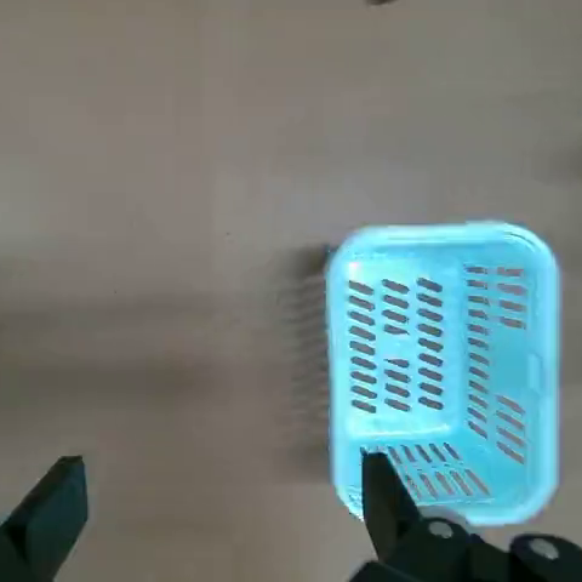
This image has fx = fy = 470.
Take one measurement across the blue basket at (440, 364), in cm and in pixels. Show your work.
True span ≈ 20.5 cm
Edge pixels: (329, 383), (560, 376)
Apparent span = √((560 - 329)² + (383 - 376)²) = 231 px
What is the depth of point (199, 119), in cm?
54.3
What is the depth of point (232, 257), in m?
0.555
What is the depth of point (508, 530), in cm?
58.0
